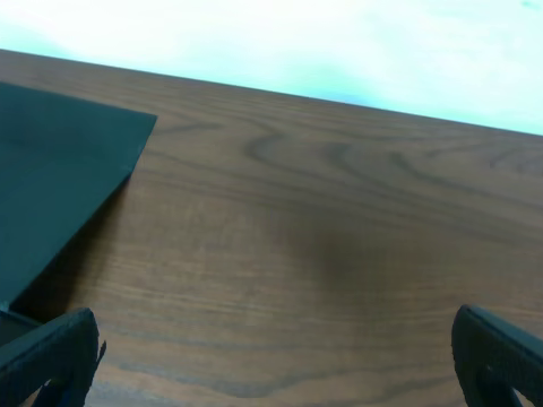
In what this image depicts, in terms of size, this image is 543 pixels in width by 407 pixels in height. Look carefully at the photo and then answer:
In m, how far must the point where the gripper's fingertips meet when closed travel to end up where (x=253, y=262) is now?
0.260

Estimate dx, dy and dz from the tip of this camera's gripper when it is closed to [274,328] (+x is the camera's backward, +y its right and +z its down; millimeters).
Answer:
(-232, 3, 77)

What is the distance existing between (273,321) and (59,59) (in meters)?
0.410

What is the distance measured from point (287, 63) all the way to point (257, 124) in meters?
0.088

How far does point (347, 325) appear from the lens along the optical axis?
0.334 meters

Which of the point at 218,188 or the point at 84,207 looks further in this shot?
the point at 218,188

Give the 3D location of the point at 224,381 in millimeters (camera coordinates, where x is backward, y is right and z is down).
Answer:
(-304, -39, 148)

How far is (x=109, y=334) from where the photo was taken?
31.3 centimetres

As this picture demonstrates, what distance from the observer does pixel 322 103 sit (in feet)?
1.494

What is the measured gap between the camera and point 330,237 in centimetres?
37.2

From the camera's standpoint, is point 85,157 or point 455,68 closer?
point 85,157

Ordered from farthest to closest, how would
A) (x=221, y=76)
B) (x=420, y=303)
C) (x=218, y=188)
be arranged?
(x=221, y=76) → (x=218, y=188) → (x=420, y=303)

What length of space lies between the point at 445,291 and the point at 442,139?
7.43 inches

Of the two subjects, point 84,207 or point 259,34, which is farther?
point 259,34

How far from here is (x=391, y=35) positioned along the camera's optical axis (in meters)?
0.406

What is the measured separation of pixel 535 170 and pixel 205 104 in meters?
0.401

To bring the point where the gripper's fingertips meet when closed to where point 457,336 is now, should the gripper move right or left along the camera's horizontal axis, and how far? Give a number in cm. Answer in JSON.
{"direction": "right", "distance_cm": 4.8}

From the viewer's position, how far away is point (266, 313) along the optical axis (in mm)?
332

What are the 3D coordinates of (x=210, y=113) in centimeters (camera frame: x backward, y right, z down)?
(-43.3, -7.1, -10.6)

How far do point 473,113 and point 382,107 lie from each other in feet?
0.384

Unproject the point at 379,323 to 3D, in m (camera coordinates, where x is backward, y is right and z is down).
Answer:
(-0.336, 0.099, 0.110)

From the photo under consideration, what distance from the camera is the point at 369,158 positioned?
421 millimetres

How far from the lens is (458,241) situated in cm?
38.2

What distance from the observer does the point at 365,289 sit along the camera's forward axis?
1.149 ft

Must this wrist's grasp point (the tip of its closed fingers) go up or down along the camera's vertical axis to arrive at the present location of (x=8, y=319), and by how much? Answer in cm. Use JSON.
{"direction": "down", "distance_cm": 4.5}

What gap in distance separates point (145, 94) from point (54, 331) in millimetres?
405

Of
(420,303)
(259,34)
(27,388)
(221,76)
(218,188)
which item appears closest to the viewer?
(27,388)
